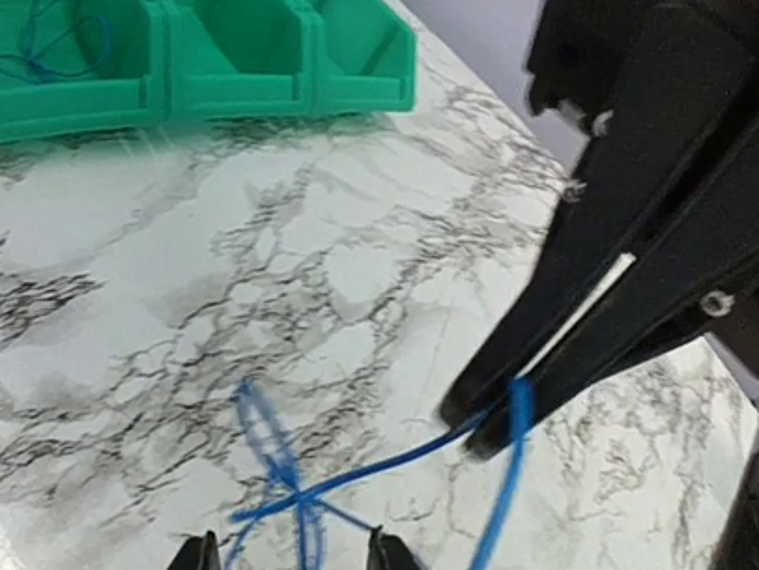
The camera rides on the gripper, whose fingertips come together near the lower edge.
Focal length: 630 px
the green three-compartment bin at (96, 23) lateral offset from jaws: 13.6 cm left
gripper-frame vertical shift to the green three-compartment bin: 5.2 cm up
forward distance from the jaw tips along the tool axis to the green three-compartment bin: 37.1 cm
